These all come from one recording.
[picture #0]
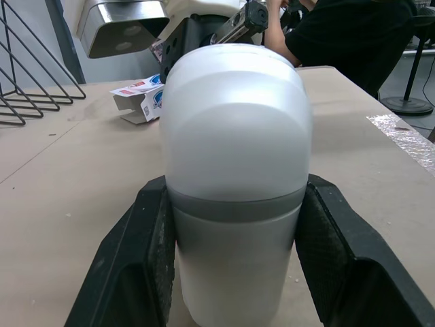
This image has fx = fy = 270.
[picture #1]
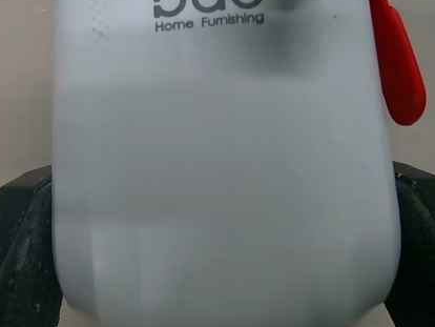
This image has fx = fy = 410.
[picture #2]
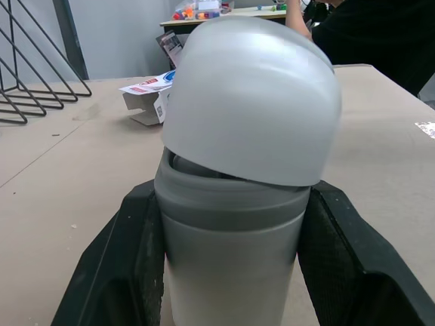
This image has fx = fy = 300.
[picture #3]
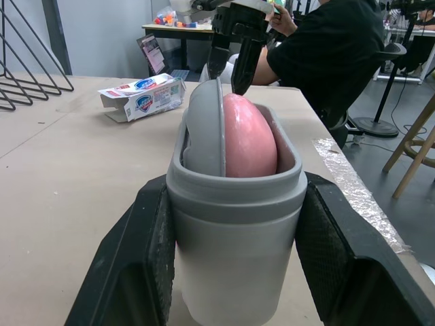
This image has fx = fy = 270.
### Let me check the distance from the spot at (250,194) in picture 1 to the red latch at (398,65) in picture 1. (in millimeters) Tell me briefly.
Estimated: 45 millimetres.

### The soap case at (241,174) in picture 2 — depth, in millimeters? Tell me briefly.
Maybe 67 millimetres.

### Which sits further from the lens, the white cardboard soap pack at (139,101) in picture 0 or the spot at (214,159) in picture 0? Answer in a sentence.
The white cardboard soap pack at (139,101) in picture 0 sits farther back.

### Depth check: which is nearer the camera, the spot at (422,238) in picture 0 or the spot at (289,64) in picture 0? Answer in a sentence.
It looks like the spot at (289,64) in picture 0 is nearer.

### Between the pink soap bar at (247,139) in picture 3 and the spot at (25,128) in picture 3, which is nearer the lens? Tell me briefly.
The pink soap bar at (247,139) in picture 3, I think.

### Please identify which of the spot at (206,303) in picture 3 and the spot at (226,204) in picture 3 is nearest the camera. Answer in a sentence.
The spot at (226,204) in picture 3 is closest.

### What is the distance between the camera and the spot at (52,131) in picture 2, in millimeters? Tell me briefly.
Depth: 339 millimetres.

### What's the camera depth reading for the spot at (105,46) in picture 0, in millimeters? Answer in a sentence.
The depth is 139 millimetres.

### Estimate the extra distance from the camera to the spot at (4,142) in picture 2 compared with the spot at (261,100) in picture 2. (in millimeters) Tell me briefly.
Something like 257 millimetres.

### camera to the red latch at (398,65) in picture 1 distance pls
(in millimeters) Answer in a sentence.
The camera is 86 millimetres from the red latch at (398,65) in picture 1.

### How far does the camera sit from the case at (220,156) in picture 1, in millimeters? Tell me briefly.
About 68 millimetres from the camera.

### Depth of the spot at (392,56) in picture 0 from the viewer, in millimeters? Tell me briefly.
858 millimetres from the camera.

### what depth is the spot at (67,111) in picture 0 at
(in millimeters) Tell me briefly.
Somewhere near 403 millimetres.

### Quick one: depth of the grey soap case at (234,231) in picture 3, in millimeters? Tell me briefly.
69 millimetres, roughly.

